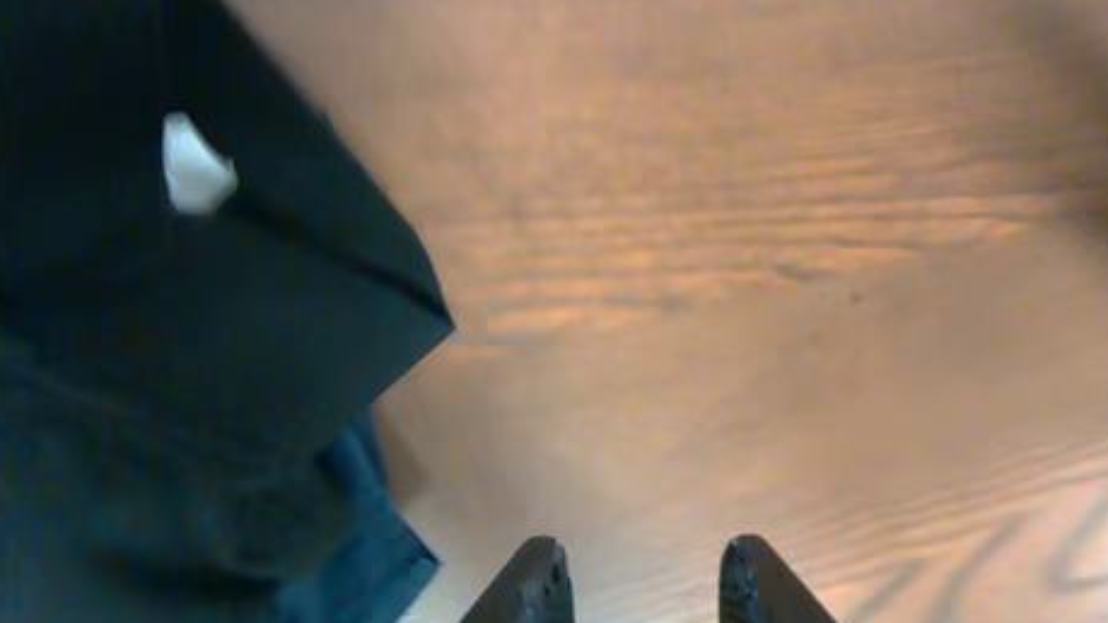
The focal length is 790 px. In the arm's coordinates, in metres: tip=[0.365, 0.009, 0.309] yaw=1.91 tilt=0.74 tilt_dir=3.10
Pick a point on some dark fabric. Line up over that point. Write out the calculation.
Dark fabric: at (141, 368)
Going straight down, the gripper lands at: (439, 493)
Error right in the picture ≈ -0.097 m
Error up in the picture ≈ 0.038 m
Picture right, in the arm's axes = (cos(yaw), sin(yaw)) = (cos(1.91), sin(1.91)) = (-0.333, 0.943)
Picture up, in the arm's axes = (-sin(yaw), cos(yaw)) = (-0.943, -0.333)
Move = error right × picture right + error up × picture up = -0.097 × (-0.333, 0.943) + 0.038 × (-0.943, -0.333) = (-0.004, -0.104) m
Target = tip + move = (0.365, 0.009) + (-0.004, -0.104) = (0.361, -0.095) m
Distance to move = √((-0.004)² + (-0.104)²) = 0.104 m
Already lined up (within 0.02 m)? 0.104 ≥ 0.02, so no
